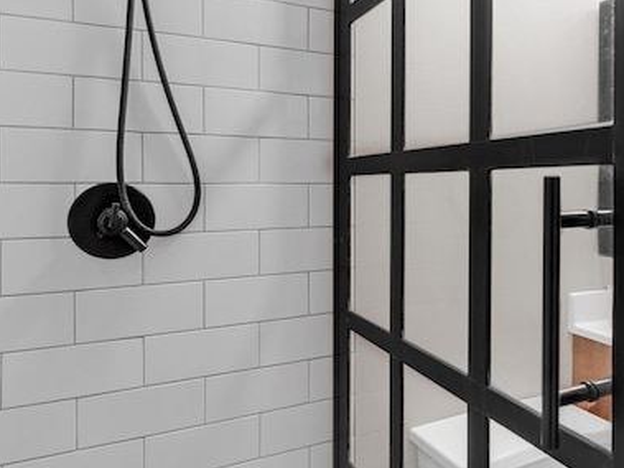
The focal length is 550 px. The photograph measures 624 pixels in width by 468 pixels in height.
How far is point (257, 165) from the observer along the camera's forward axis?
1.29 m

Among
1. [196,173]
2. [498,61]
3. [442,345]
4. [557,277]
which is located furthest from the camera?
[196,173]

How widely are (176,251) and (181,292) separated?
9cm

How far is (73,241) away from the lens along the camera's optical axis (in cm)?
116

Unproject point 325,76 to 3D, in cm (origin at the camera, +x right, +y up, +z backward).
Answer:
(4, 38, -133)

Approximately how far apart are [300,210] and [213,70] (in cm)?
37

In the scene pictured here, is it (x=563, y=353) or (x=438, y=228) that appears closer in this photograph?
(x=563, y=353)

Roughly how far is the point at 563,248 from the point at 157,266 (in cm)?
86

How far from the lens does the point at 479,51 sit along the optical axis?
79cm

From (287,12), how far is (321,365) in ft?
2.80

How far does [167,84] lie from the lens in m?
1.09

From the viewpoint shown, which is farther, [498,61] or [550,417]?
[498,61]

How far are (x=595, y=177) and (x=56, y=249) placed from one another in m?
1.00

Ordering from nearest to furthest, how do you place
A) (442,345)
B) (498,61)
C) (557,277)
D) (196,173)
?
(557,277) → (498,61) → (442,345) → (196,173)

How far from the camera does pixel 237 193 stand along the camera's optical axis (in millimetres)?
1276

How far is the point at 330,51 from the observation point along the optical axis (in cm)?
134

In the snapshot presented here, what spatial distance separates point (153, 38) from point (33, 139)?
31 centimetres

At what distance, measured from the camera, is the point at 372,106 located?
1170 millimetres

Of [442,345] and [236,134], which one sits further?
[236,134]

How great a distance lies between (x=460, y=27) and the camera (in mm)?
855

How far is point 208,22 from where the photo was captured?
4.02ft

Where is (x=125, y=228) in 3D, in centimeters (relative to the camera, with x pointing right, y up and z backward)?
(-36, 1, -113)

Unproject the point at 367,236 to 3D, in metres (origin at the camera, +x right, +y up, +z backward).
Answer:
(0.13, 0.00, -1.21)
